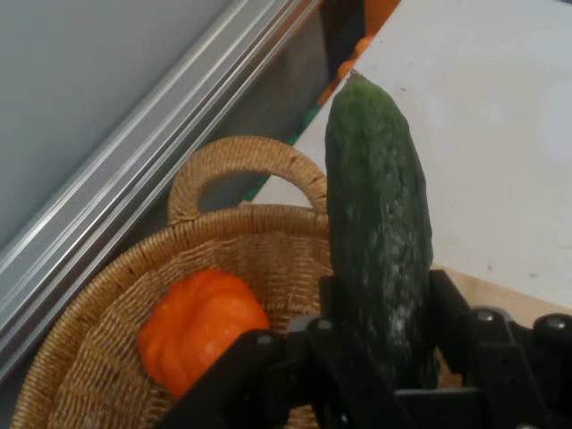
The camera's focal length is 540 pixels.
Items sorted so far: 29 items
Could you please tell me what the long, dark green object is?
It looks like a cucumber.
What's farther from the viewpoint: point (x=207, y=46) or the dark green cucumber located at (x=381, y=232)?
Point (x=207, y=46).
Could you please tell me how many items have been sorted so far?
So far, 29 items have been sorted.
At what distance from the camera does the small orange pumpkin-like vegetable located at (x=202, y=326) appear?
31.8 cm.
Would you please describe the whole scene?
A black gripper is holding a long green vegetable above a round woven basket. Inside the basket is a ribbed orange-red vegetable, with a pale surface to the right and silvery metal-like rails to the left.
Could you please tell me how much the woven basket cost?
I can't tell its price from a photo.
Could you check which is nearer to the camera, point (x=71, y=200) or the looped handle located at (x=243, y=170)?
The looped handle located at (x=243, y=170).
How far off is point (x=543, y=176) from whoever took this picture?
44.1 cm.
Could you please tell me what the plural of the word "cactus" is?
Cacti or cactuses.
